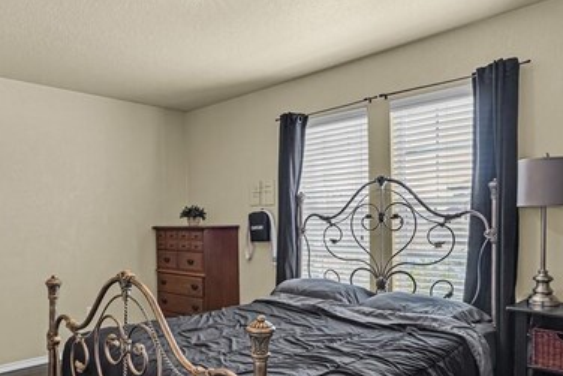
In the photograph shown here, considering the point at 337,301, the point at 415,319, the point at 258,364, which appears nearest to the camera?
the point at 258,364

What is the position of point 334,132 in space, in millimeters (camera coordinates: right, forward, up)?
(458, 4229, 479)

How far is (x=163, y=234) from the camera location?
16.8ft

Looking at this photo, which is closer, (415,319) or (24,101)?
(415,319)

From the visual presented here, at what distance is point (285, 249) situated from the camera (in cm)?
434

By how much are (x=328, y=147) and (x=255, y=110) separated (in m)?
1.06

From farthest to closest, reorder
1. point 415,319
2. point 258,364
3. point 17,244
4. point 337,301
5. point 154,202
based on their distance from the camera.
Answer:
point 154,202, point 17,244, point 337,301, point 415,319, point 258,364

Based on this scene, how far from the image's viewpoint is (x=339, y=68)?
4.20m

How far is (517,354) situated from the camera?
2692 mm

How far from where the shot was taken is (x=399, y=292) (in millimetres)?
3407

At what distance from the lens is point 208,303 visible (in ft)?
15.0

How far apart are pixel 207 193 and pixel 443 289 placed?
293 centimetres

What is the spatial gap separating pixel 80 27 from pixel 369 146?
2.33 m

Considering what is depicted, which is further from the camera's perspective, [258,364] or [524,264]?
[524,264]

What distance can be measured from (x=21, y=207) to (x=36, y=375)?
1.54 metres

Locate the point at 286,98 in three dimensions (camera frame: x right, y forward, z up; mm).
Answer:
(38, 4621, 857)

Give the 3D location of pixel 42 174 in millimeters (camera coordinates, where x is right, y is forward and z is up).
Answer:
(-2327, 4440, 128)

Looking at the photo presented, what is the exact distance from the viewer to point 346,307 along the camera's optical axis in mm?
3227

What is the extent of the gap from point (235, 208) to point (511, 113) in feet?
9.33

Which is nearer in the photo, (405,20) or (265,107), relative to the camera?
(405,20)

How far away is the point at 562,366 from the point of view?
2557 millimetres

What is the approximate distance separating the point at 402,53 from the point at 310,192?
1397mm

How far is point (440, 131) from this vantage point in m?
3.54
